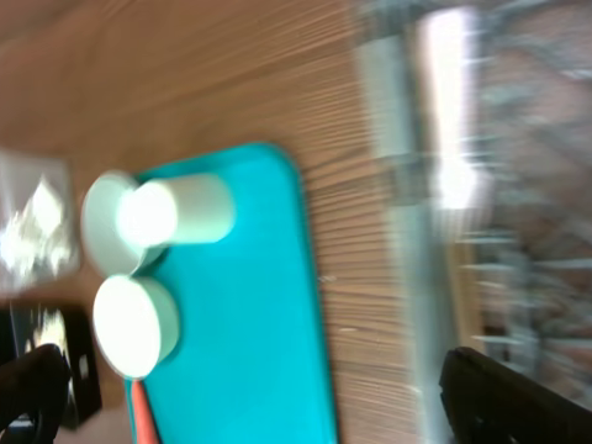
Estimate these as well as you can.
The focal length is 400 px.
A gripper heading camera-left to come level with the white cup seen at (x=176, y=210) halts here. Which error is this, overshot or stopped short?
stopped short
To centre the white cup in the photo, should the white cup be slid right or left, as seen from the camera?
right
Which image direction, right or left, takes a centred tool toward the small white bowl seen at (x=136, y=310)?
left
